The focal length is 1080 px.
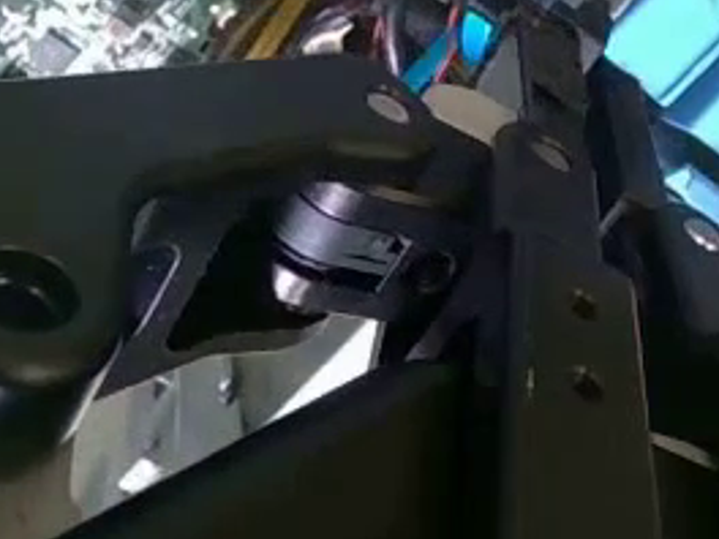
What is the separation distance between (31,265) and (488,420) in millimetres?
33

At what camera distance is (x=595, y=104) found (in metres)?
0.143

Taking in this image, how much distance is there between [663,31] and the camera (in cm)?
21.1

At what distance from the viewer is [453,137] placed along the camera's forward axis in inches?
4.58

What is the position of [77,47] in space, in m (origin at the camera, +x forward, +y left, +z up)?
(0.337, 0.085, 0.068)

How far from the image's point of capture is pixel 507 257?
0.313 feet

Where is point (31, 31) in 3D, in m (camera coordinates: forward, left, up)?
(0.332, 0.097, 0.072)

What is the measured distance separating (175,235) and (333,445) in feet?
0.085

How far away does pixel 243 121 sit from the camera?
0.099 m

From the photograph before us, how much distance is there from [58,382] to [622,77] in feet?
0.332

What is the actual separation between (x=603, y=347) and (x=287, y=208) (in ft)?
0.111

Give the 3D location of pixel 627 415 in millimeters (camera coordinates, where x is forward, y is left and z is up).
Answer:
(82, -21, -11)

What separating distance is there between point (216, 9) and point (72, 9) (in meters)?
0.042

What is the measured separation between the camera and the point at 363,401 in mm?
85

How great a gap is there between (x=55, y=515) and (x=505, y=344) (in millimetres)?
34

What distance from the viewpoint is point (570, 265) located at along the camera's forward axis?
0.096m

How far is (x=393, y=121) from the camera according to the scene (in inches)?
4.43

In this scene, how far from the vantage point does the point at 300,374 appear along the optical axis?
24.3 centimetres

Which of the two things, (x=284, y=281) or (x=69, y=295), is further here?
(x=284, y=281)
